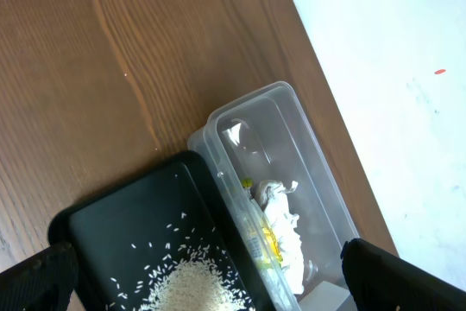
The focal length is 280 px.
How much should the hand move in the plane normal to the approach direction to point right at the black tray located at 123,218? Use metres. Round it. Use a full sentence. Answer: It's 0.10 meters to the left and 0.14 meters down in the gripper's frame.
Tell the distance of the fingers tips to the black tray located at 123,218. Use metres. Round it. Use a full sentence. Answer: From the end effector fingertips to the black tray located at 123,218 it is 0.26 meters.
